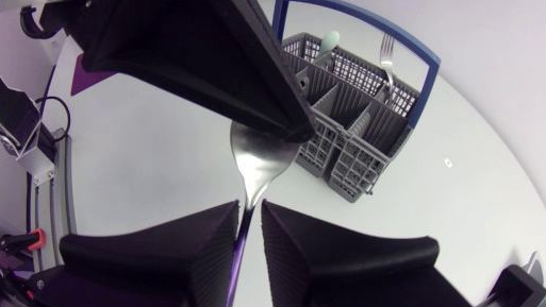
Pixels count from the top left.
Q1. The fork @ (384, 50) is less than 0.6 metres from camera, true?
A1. Yes.

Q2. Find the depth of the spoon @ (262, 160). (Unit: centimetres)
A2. Depth: 10.6 centimetres.

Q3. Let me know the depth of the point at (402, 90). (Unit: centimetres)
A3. I'd say 30.3 centimetres.

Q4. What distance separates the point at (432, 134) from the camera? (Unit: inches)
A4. 16.0 inches or so.

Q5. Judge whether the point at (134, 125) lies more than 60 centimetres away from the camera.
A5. No.

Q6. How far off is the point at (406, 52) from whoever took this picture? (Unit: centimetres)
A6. The point at (406, 52) sits about 58.0 centimetres away.

